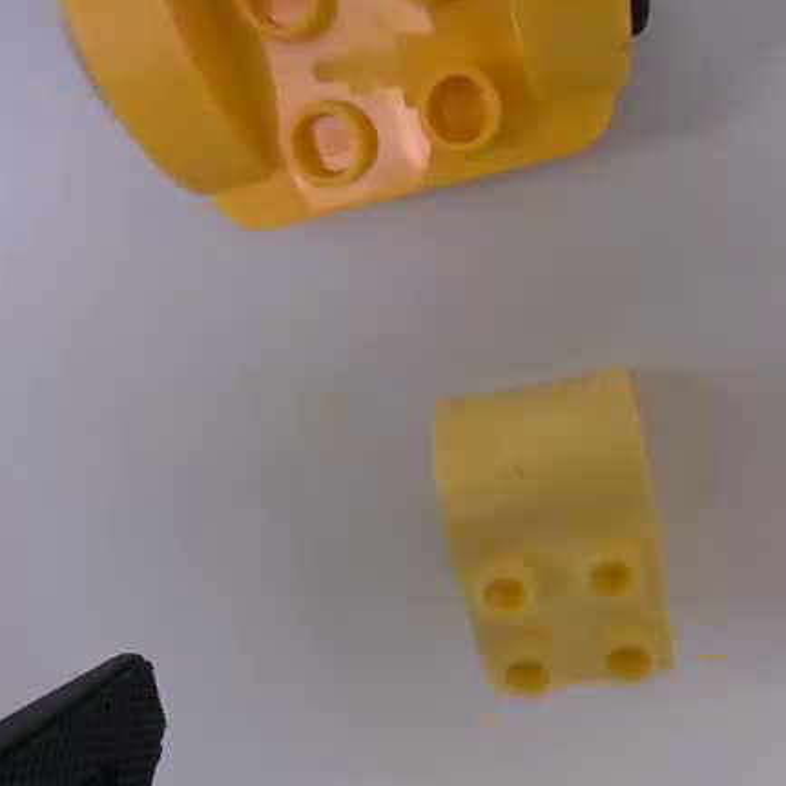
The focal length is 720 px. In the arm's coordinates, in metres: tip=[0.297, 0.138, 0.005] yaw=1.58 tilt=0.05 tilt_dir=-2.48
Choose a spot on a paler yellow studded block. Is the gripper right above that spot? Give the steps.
Paler yellow studded block: at (540, 467)
Spot straight below the gripper: (504, 608)
Offset right in the picture: about 0.006 m
Offset up in the picture: about 0.022 m
Picture right, in the arm's axes = (cos(yaw), sin(yaw)) = (cos(1.58), sin(1.58)) = (-0.009, 1.000)
Picture up, in the arm's axes = (-sin(yaw), cos(yaw)) = (-1.000, -0.009)
Move = offset right * picture right + offset up * picture up = 0.006 * (-0.009, 1.000) + 0.022 * (-1.000, -0.009) = (-0.022, 0.006) m
Target = tip + move = (0.297, 0.138) + (-0.022, 0.006) = (0.275, 0.144) m
Length of the move = sqrt((-0.022)^2 + 0.006^2) = 0.023 m
Lined up (within 0.02 m)? 0.023 >= 0.02, so no
